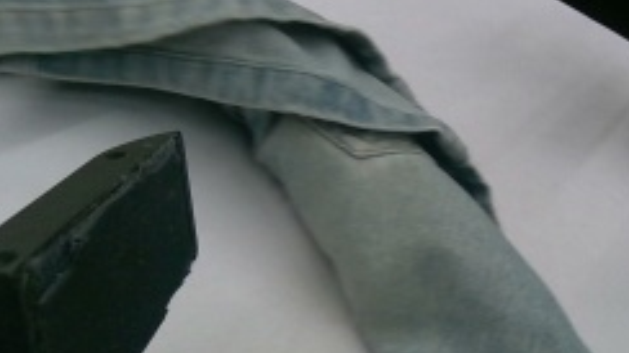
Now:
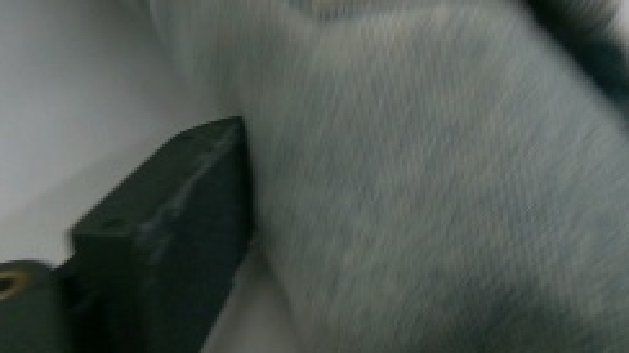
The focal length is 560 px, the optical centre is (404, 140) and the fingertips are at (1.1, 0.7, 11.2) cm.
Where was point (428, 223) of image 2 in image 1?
[401, 231]
